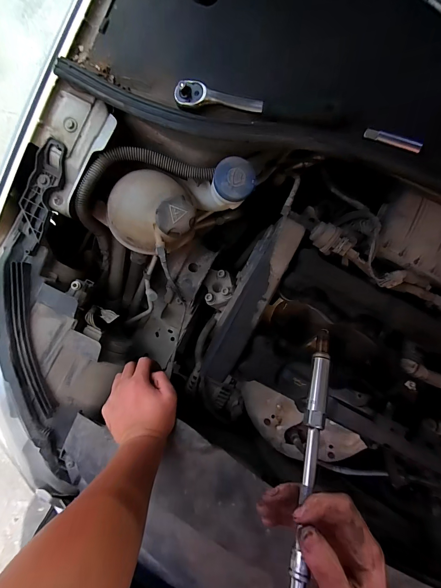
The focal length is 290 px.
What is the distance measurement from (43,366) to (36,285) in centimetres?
12.5

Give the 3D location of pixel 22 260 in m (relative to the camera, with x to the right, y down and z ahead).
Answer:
(-0.297, -0.050, 0.438)

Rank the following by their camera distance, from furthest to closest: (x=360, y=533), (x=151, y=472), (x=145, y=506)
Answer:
(x=151, y=472)
(x=145, y=506)
(x=360, y=533)

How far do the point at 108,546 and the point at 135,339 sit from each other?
47.1 centimetres

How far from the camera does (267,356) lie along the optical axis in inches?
17.04

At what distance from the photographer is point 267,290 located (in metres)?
0.432

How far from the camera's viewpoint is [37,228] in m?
0.434

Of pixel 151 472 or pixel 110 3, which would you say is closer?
pixel 151 472

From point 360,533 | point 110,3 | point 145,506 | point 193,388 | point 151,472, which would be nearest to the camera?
point 360,533

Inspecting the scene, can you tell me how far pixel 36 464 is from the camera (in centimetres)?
45.3

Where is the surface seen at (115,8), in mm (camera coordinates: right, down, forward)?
(-136, -371, 378)

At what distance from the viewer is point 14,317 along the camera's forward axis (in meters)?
0.434

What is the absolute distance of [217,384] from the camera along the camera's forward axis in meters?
0.654

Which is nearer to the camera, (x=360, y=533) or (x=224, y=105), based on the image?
(x=360, y=533)

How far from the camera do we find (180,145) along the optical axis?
43.1 cm

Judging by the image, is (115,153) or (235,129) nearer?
(235,129)

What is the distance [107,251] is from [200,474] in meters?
0.410

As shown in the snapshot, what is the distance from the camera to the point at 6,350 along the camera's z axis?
1.413ft

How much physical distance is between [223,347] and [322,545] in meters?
0.251

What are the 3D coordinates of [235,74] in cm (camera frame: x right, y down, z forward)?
(1.9, -26.9, 35.7)

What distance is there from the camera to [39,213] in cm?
43.7

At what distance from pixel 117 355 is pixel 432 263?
51.1cm

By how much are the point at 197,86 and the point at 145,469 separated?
1.482 feet
